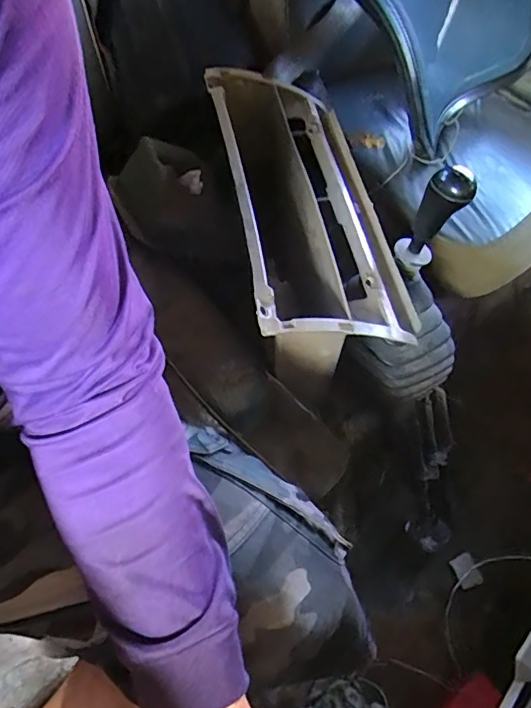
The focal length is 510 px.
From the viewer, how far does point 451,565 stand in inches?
32.77

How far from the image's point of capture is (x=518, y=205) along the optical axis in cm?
74.4

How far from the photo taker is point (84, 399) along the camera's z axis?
0.32 meters

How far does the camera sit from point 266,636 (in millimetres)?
386

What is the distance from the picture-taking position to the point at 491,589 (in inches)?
32.44

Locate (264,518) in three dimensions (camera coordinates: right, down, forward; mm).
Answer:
(-1, 136, 419)

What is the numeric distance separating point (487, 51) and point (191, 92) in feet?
2.43

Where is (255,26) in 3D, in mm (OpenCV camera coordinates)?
(-14, -471, 726)

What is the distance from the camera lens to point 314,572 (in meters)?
0.41

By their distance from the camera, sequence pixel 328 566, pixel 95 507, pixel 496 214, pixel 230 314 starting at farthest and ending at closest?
pixel 496 214 > pixel 230 314 > pixel 328 566 > pixel 95 507

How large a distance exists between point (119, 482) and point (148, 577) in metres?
0.06

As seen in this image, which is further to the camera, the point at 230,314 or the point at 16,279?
the point at 230,314

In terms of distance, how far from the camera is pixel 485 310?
109.2 cm

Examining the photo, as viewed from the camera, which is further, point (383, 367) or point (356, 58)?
point (356, 58)

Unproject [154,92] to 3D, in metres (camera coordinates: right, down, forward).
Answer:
(-0.138, -0.325, 0.628)

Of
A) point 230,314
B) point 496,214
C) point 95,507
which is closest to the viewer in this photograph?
point 95,507

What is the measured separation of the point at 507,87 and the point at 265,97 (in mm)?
573

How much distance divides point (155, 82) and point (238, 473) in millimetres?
493

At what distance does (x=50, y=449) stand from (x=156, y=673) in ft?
0.52

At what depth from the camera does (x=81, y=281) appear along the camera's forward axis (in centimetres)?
26.4

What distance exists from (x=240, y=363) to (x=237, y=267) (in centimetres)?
13.7

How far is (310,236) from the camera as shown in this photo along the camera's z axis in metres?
0.59

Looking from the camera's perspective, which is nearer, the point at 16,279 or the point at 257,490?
the point at 16,279
